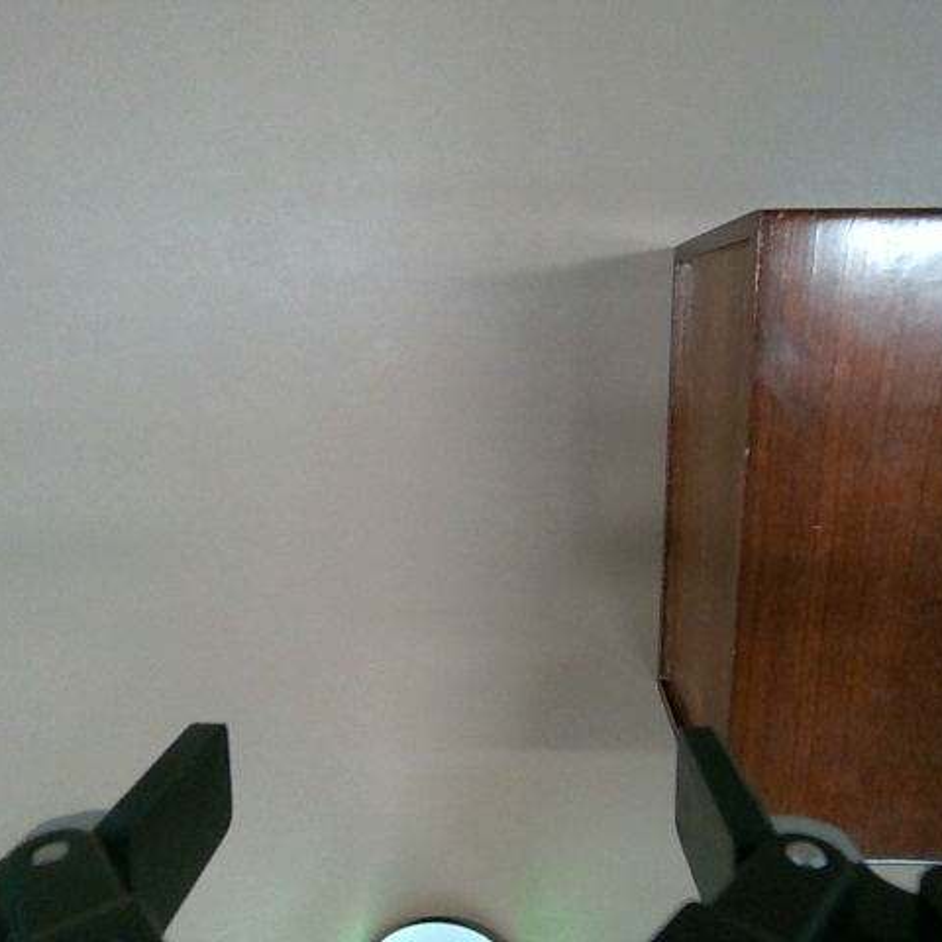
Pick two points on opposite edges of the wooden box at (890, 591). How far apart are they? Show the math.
Real span: about 34.0 cm
Edge pixels: (890, 210), (890, 856)
Span in pixels = 856 - 210 = 646 px
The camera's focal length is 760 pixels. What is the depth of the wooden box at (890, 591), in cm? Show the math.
Depth = focal length * real span / span in pixels = 760 * 34.0 / 646 = 40.0 cm
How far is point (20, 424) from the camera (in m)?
0.605
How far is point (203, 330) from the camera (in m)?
0.584
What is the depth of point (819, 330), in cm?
35.9
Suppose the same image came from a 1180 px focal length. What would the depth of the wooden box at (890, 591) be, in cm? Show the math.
Depth = focal length * real span / span in pixels = 1180 * 34.0 / 646 = 62.1 cm
